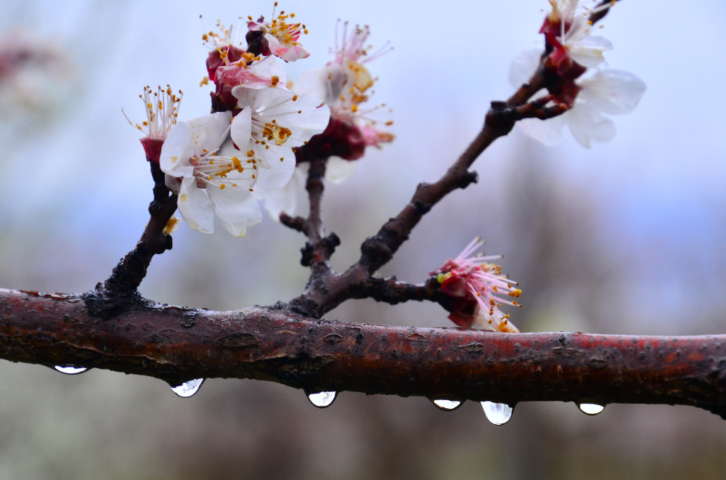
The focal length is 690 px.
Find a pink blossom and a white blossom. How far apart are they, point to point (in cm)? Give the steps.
Pink blossom: pixel (478, 290), depth ≈ 13.2 cm
White blossom: pixel (585, 104), depth ≈ 14.7 cm
Offset in the image plane ≈ 4.6 cm
Depth offset = 14.7 - 13.2 = 1.5 cm
Total distance = √(offset in the image plane² + depth offset²) = √(4.6² + 1.5²) = 4.8 cm
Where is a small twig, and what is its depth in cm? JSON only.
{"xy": [418, 208], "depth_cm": 13.1}
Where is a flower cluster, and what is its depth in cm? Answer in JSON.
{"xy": [234, 130], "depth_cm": 10.6}
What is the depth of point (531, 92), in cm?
13.5
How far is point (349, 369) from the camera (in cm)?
10.1
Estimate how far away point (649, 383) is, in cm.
9.3
